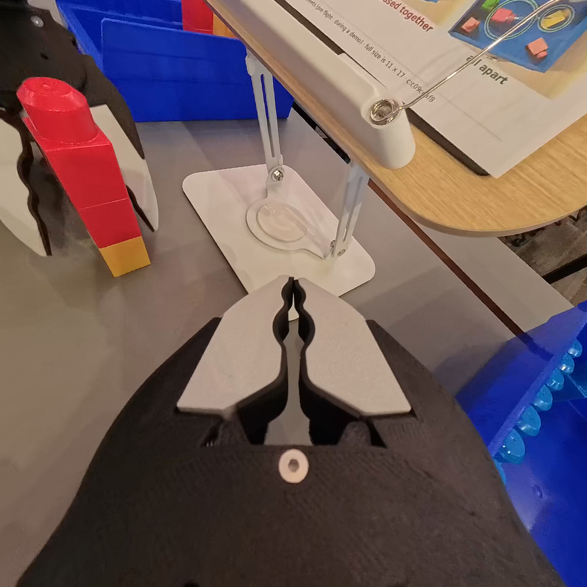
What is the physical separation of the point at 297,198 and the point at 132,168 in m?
0.20

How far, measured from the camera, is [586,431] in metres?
0.27

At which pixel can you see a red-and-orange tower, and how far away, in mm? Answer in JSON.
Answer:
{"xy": [92, 190], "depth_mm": 152}

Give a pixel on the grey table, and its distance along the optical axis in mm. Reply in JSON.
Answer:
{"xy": [79, 333], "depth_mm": 188}

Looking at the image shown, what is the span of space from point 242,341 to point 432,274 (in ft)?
1.09

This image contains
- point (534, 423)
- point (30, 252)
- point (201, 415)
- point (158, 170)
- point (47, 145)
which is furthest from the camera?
point (158, 170)

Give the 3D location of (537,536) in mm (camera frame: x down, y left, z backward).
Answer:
(198, -198, -200)

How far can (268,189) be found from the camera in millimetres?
326

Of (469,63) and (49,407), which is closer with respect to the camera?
(469,63)

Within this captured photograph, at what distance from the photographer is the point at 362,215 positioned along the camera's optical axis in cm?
36.7

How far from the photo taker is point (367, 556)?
40 millimetres

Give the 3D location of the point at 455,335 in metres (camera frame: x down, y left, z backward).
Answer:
(0.050, -0.192, -0.292)

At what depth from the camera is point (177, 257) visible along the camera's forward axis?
0.806 ft

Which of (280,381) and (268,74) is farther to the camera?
(268,74)

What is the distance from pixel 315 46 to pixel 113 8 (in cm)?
47.6

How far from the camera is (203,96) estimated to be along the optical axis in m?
0.35

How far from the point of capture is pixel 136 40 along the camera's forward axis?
26.6cm

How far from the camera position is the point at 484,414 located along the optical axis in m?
0.16

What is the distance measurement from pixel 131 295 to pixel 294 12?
23.4 cm
